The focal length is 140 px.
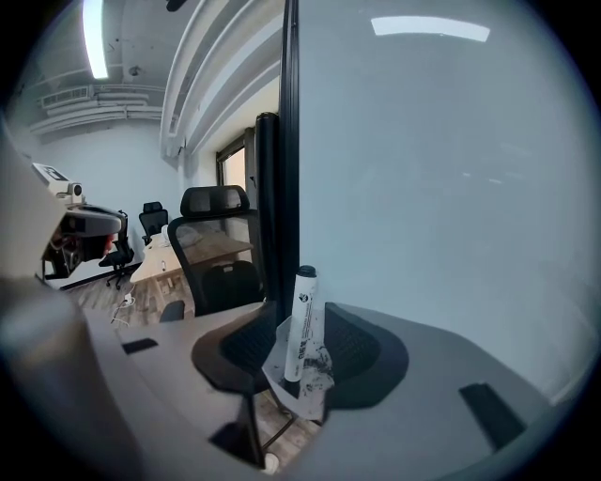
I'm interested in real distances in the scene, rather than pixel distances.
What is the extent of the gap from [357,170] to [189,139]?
2596mm

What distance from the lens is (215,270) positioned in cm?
68.5

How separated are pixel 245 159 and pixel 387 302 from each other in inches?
62.27

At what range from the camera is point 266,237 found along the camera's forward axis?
0.13 metres

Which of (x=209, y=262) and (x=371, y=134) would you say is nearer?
(x=371, y=134)

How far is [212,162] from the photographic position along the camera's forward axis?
1.75m

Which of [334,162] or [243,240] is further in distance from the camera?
[243,240]

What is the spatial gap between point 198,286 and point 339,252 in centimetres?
79.5

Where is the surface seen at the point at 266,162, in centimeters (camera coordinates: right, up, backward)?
(-2.8, 6.1, -10.9)

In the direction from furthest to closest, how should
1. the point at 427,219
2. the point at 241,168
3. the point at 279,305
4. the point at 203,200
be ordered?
the point at 241,168
the point at 203,200
the point at 279,305
the point at 427,219

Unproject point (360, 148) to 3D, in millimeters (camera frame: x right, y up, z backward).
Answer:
(42, 61, -86)

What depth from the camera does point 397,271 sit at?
3.16 inches

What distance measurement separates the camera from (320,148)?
8.6 cm

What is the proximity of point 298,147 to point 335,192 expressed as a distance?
0.05m

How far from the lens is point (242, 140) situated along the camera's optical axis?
4.248ft

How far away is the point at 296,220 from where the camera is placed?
11.3 cm

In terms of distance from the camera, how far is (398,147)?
0.209 feet

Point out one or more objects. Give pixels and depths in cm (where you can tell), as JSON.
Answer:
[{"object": "whiteboard", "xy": [451, 188]}, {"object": "small ink-stained white holder", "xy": [317, 383]}, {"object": "marker", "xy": [302, 323], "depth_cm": 10.1}]
